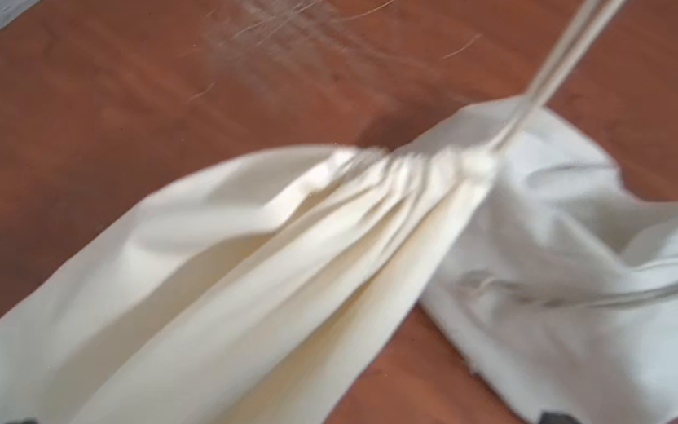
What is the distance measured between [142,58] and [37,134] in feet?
0.302

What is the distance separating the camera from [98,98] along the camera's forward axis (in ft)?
1.269

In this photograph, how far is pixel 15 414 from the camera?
8.34 inches

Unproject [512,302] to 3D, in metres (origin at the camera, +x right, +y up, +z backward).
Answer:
(0.084, -0.040, -0.293)

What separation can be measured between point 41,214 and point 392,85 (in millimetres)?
260

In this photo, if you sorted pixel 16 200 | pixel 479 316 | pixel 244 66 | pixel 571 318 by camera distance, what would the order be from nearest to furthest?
pixel 571 318 → pixel 479 316 → pixel 16 200 → pixel 244 66

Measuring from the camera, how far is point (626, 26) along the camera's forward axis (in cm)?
45.5

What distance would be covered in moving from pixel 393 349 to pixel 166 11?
0.298 m

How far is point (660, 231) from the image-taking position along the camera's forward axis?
0.829 feet

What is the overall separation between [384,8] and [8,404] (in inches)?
14.26

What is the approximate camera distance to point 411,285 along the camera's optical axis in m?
0.178

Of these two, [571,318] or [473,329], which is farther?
[473,329]

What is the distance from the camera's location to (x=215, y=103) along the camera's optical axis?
1.288 feet

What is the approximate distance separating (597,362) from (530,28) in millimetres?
279

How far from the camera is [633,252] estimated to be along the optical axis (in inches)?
9.93

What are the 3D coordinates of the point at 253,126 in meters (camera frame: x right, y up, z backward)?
(-0.064, 0.059, -0.387)

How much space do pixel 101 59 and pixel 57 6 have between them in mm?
69

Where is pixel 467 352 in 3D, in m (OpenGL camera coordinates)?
(0.067, -0.068, -0.317)

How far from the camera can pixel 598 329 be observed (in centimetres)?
24.7

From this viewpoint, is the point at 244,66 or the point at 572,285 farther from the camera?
the point at 244,66

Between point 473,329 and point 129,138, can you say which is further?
point 129,138

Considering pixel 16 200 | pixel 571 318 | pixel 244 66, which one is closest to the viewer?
pixel 571 318

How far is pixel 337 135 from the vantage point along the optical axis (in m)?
0.389
